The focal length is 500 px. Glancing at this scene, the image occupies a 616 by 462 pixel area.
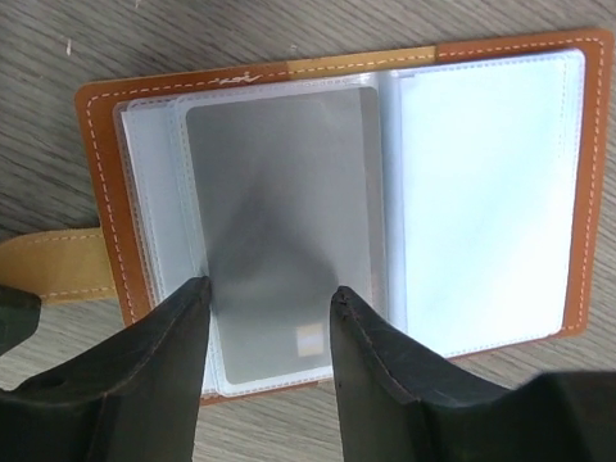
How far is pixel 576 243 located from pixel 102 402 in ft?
0.549

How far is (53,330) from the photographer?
15.0 centimetres

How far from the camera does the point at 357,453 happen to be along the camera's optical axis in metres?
0.102

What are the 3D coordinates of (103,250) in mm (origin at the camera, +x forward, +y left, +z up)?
(141, 59, -6)

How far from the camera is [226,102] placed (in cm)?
13.8

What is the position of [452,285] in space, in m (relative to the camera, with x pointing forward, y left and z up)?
(0.171, -0.048, -0.018)

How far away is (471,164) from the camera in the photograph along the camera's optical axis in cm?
16.0

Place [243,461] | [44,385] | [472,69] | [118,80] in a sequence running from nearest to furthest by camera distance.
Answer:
[44,385]
[118,80]
[472,69]
[243,461]

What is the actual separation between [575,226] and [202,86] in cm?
13.2

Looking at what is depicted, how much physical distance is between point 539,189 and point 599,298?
5.3 cm

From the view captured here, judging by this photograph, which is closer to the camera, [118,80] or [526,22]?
[118,80]

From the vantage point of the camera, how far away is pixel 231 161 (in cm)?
14.2

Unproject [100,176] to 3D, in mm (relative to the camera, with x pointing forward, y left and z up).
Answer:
(135, 57, 15)

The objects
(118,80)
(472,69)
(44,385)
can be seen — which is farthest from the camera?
(472,69)

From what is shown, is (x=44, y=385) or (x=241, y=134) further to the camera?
(x=241, y=134)

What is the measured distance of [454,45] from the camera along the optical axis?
5.90 inches

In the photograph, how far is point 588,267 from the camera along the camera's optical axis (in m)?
0.182

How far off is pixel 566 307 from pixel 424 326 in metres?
0.054

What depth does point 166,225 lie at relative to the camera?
0.143m

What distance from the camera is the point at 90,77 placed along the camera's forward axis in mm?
132

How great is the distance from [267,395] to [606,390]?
0.149 metres

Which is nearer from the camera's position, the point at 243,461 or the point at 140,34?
the point at 140,34

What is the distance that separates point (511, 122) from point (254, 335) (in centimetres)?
10.4
